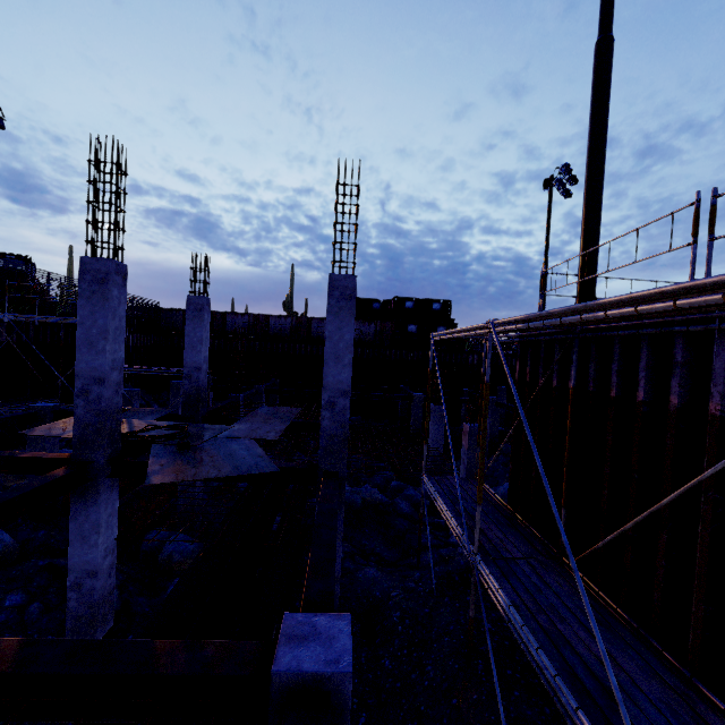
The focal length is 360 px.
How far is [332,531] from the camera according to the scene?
5.09 meters

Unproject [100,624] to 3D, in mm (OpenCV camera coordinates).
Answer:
(-5544, 5544, 7664)

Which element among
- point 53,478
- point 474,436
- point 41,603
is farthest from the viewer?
point 474,436

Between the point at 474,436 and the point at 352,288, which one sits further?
the point at 474,436

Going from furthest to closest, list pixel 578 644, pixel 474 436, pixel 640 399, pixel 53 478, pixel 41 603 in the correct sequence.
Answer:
pixel 474 436 > pixel 41 603 > pixel 53 478 > pixel 640 399 > pixel 578 644

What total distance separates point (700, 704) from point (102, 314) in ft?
34.1

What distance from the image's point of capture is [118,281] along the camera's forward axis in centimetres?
762

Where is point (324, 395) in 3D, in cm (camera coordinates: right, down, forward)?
(-80, 70, 763)

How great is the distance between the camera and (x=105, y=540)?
7695mm

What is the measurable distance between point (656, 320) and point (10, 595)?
1415 centimetres

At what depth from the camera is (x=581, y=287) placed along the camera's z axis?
24.3ft

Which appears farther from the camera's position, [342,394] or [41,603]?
[41,603]

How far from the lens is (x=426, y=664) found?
654 centimetres

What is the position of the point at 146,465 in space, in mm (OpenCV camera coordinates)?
(-4618, 2194, 7758)

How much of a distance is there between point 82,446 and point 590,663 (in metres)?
9.08

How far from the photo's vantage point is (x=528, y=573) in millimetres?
5727

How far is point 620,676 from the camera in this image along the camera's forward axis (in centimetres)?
389

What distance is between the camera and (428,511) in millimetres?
15547

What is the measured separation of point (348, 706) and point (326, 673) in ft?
1.00

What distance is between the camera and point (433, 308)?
123 feet

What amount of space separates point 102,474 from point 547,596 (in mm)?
8384

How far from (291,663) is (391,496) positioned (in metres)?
14.6
